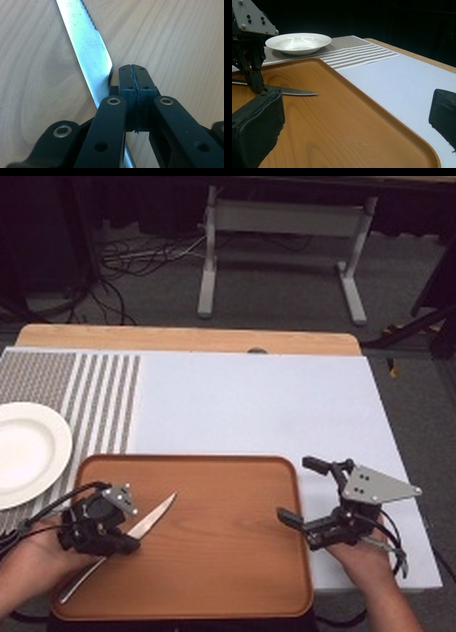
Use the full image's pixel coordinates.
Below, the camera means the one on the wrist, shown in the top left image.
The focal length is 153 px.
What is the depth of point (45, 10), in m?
0.10
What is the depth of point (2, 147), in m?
0.09
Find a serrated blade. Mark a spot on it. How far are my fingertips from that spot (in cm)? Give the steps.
Where the fingertips would meet: pixel (134, 86), depth ≈ 11.2 cm
Serrated blade: pixel (87, 45), depth ≈ 10.7 cm
Forward = object depth - fingertip depth = 10.7 - 11.2 = -0.5 cm
Right of the fingertips ≈ -3.3 cm
Down from the fingertips ≈ -2.9 cm
Total distance = sqrt(forward^2 + right^2 + down^2) = sqrt((-0.5)^2 + (-3.3)^2 + (-2.9)^2) = 4.4 cm
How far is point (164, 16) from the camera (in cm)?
12.2
